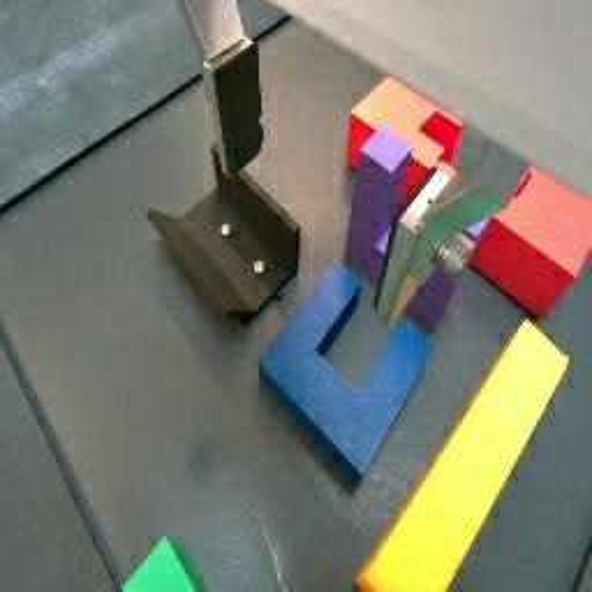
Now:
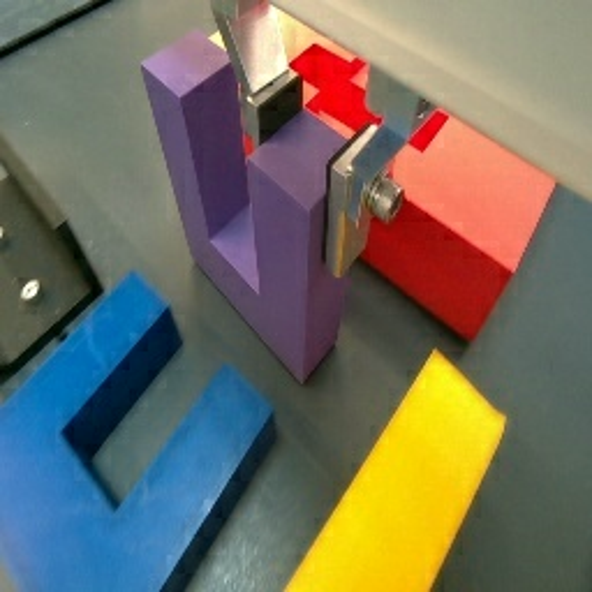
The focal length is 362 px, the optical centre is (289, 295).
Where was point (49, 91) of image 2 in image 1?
hidden
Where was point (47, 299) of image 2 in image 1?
[268, 274]
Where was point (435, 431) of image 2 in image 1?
[529, 361]
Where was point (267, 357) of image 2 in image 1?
[411, 319]
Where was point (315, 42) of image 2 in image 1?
[436, 110]
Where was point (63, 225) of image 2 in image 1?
[297, 230]
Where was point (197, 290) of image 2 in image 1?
[359, 274]
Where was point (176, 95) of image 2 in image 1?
[391, 165]
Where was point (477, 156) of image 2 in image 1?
[551, 202]
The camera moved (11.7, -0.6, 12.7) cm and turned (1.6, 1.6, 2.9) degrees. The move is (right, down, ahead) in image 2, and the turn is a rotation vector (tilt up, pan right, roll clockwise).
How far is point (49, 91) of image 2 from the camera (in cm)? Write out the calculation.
Same point in image 1: hidden, so can't triangulate
Depth: about 32.7 cm
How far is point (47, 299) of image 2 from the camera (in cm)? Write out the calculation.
Same point in image 1: (268, 274)
Lens distortion: small
Corrected for the turn = (268, 274) rotated by (-1.6, -1.6, -2.9) degrees = (257, 285)
Disparity in x = 257 - 47 = 210 px
Pixels from centre = 257 - 289 = -32 px
Depth = (focal length * move right - pixels from centre * move ahead) / disparity = (362 * 11.7 - (-32) * 12.7) / 210 = (4235.4 - (-406.4)) / 210 = 4641.8 / 210 = 22.1 cm
